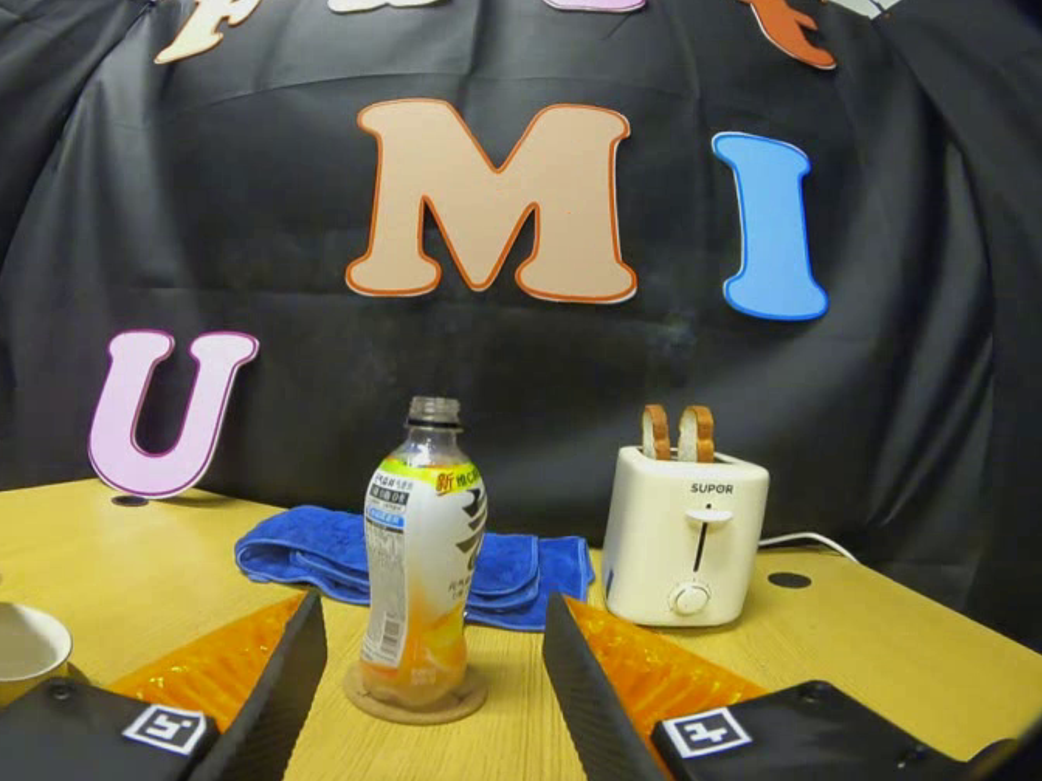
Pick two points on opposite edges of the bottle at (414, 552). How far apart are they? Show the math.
Real span ≈ 5.6 cm
Edges: (366, 551), (476, 555)
Span in the image = √((476 - 366)² + (555 - 551)²) = 110 px
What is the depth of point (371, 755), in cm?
20.2
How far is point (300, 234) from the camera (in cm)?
64.9
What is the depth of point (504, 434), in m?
0.619
